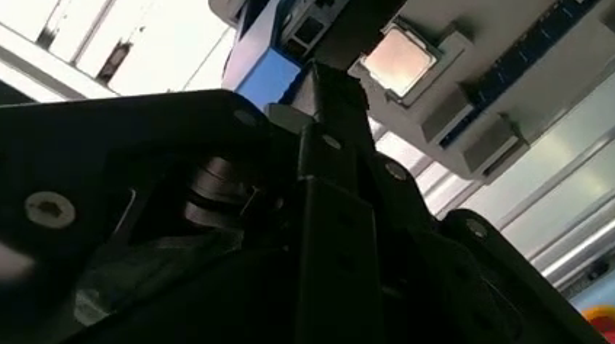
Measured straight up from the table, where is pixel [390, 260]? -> ~9.6 inches
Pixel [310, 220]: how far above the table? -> ~9.9 inches
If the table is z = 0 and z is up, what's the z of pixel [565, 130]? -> ~0.0 inches
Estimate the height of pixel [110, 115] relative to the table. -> ~9.4 inches
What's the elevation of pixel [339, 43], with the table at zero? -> ~6.2 inches
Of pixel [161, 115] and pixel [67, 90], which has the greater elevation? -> pixel [161, 115]
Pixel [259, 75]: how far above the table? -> ~6.4 inches
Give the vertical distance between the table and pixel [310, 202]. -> ~9.7 inches
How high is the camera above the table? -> ~12.6 inches
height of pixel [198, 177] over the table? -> ~9.2 inches
